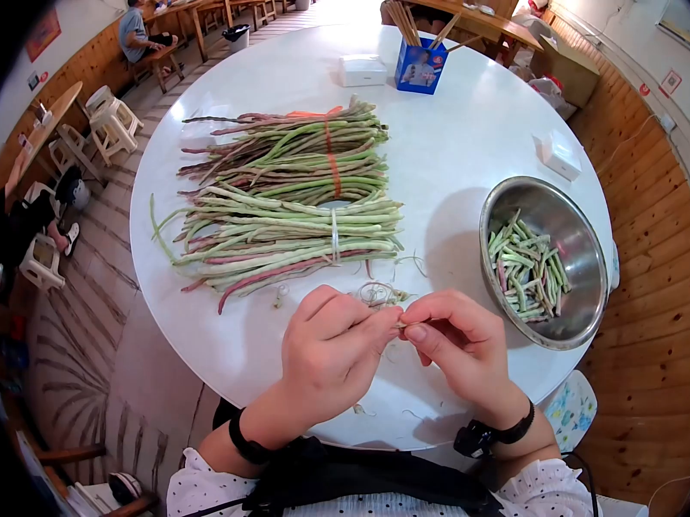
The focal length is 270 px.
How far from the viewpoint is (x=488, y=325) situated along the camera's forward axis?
0.184m

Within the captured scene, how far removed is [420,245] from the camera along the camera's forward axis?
1.255ft

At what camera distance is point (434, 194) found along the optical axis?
415mm

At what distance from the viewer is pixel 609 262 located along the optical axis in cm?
38.8

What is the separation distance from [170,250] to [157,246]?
4.2 centimetres

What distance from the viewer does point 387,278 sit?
36.5 centimetres

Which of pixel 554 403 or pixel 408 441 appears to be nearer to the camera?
pixel 408 441

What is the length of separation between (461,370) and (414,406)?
15.8cm

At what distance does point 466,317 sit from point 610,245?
1.924 ft

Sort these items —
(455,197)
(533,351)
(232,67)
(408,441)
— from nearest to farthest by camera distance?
(408,441)
(533,351)
(455,197)
(232,67)

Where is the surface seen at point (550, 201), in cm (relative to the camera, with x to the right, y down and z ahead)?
(34.3, -9.7, 34.1)

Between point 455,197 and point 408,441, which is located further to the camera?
point 455,197

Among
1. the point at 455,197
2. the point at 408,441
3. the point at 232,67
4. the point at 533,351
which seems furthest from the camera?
the point at 232,67

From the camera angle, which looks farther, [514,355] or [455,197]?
[455,197]

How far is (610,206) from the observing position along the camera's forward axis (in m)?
0.866

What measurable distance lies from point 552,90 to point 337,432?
84.40 inches

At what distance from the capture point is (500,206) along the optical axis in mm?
366

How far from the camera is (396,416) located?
0.298m

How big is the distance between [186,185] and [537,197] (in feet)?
2.034

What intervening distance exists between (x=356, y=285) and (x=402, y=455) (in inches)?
9.26

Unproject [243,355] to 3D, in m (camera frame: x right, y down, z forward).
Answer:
(-0.139, 0.130, 0.324)

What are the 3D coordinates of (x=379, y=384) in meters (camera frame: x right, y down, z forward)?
(0.042, 0.162, 0.313)

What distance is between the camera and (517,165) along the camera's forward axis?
0.458m
